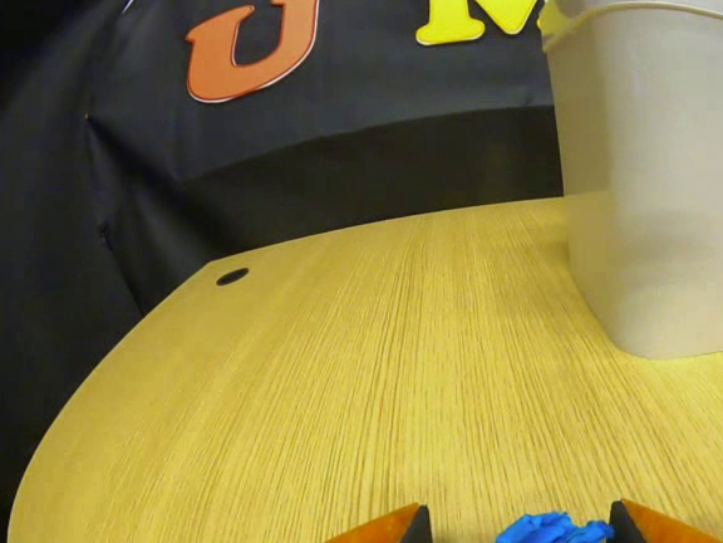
Input: camera to the bin at <707, 165> distance pls
Output: 13.0 centimeters
Input: camera to point <696, 88> distance pls
Output: 11.7 centimeters
Input: camera to point <684, 294> distance pls
Output: 15.7 centimeters
Input: camera to point <393, 199> distance pls
Output: 64.8 centimeters
